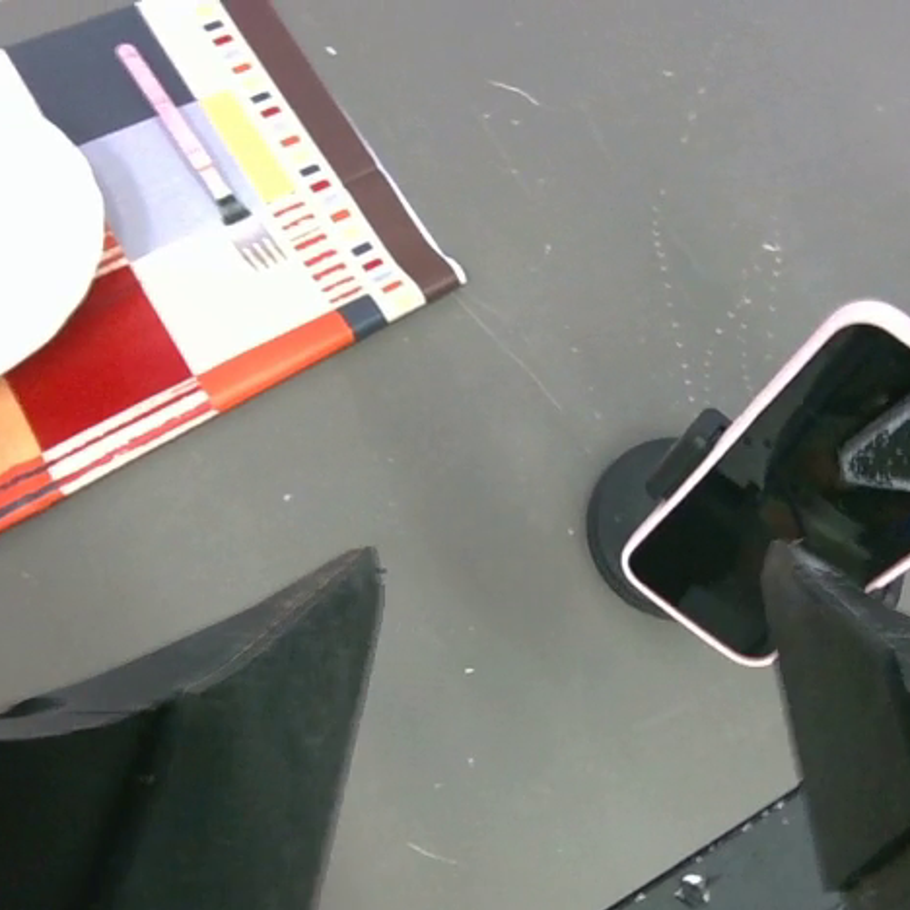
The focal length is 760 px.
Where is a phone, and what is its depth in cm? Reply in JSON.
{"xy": [769, 485], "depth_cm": 26.8}
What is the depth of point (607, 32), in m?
0.584
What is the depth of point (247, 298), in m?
0.475
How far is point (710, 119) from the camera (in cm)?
57.1
